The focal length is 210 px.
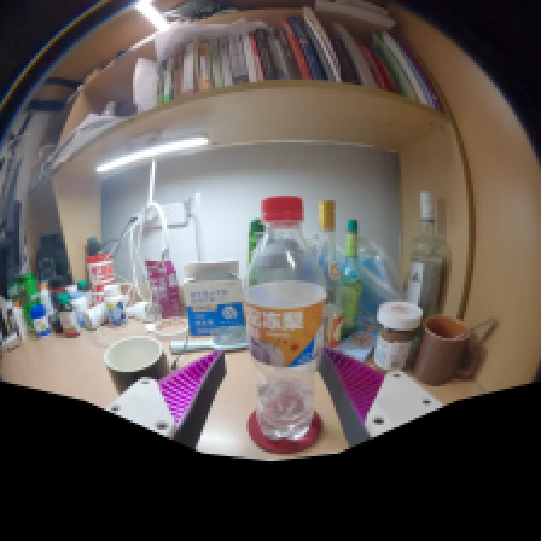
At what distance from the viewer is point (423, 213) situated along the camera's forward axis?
0.329m

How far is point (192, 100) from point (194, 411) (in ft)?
1.272

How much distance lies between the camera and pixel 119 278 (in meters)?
0.689

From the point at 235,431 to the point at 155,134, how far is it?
0.539 meters

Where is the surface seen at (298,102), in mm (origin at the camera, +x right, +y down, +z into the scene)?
(45, -285, 273)

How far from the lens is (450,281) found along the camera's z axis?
0.306 m

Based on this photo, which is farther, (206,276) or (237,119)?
(206,276)

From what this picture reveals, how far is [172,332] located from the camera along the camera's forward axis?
0.458 m

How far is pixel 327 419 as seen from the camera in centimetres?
22.0

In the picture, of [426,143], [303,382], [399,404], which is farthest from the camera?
[426,143]

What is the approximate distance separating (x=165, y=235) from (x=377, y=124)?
516mm

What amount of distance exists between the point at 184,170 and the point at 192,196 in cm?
10.4

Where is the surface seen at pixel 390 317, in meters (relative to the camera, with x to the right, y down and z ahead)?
(0.184, 0.075, 0.286)

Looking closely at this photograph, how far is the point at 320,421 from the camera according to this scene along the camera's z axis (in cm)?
21.4

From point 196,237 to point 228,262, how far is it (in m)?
0.274

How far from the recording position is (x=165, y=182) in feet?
2.058

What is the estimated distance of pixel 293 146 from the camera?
1.896ft

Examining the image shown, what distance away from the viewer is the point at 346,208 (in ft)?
1.949

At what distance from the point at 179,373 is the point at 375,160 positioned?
0.696m

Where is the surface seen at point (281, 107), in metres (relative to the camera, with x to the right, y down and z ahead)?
(0.017, -0.289, 0.293)

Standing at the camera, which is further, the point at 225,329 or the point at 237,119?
the point at 225,329

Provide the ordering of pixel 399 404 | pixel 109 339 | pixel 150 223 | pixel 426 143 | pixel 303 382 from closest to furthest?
pixel 399 404
pixel 303 382
pixel 426 143
pixel 109 339
pixel 150 223

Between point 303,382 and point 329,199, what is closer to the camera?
point 303,382
